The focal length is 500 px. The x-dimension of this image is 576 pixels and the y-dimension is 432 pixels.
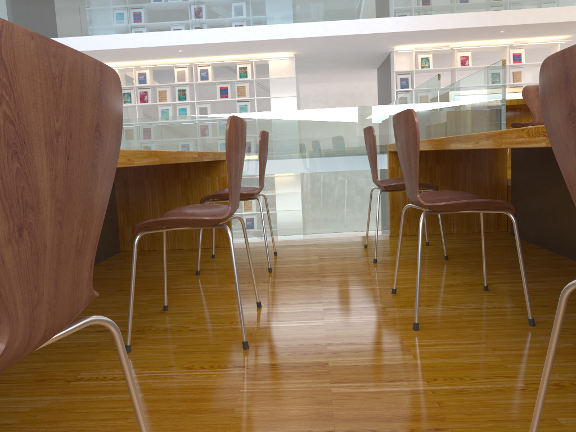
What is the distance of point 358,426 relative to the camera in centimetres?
104

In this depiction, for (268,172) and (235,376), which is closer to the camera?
(235,376)

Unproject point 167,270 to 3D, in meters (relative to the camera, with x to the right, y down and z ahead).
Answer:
(-0.63, 0.29, 2.60)

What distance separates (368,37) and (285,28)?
1327 millimetres

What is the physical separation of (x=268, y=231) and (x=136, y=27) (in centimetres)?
589

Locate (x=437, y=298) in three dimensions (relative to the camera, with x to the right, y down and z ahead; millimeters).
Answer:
(567, 314, 1887)

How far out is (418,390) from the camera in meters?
1.18

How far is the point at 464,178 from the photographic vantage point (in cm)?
323

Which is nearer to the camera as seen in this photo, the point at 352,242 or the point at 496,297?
the point at 496,297

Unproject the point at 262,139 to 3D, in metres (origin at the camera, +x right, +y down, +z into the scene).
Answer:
(-0.12, -0.37, 2.42)

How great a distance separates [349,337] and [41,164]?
4.01 ft

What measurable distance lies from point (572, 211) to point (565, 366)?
4.41ft

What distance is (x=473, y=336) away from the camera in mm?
1502

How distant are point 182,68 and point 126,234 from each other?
6.45m

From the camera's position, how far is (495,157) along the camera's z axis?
320 centimetres

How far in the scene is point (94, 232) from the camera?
0.63 metres

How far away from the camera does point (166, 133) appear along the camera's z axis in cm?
321

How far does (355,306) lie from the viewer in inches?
72.5

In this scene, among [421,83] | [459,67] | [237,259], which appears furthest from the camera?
[421,83]

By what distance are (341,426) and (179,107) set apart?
8.62m

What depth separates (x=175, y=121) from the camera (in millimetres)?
7979

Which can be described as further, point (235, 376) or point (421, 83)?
point (421, 83)

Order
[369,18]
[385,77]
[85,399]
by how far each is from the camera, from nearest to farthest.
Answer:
[85,399] < [369,18] < [385,77]
